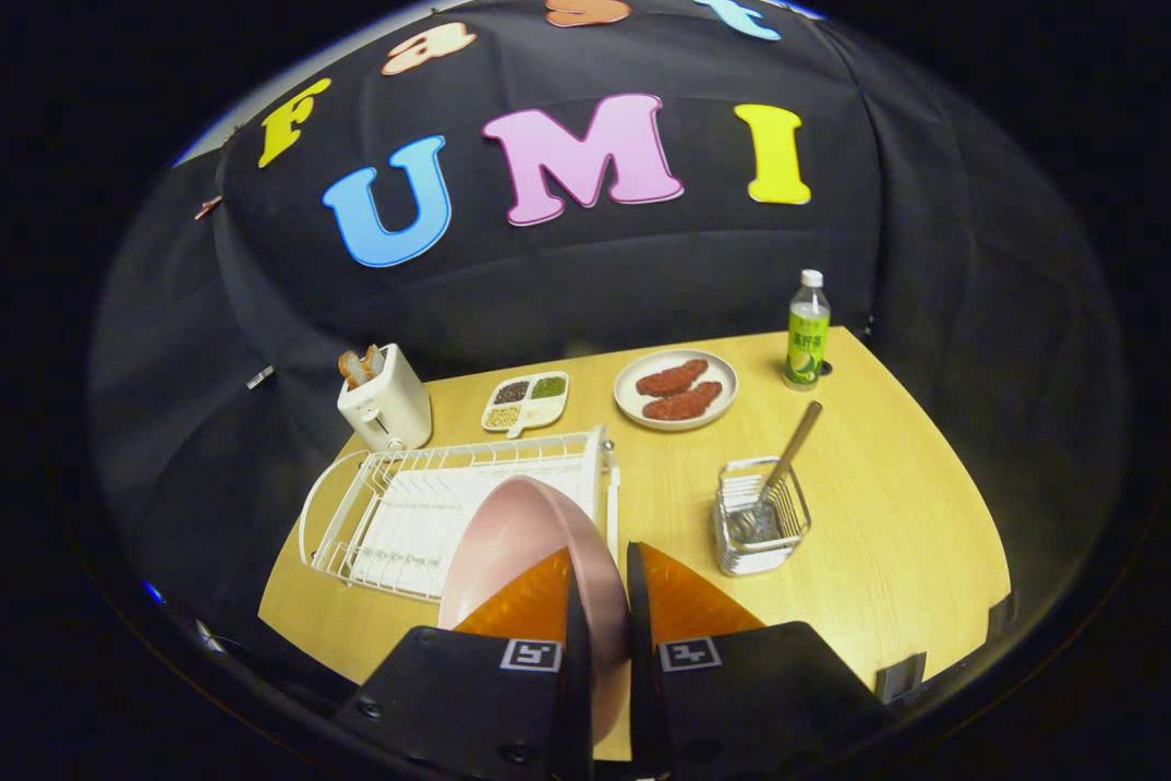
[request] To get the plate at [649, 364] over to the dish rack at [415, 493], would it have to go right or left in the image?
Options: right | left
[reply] left
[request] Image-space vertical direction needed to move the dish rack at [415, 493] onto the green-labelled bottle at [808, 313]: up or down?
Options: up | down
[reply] up
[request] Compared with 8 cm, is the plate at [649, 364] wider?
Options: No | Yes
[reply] Yes
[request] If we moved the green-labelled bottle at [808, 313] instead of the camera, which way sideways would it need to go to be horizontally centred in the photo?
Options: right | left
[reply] left
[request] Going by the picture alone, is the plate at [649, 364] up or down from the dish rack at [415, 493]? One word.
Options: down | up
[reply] up
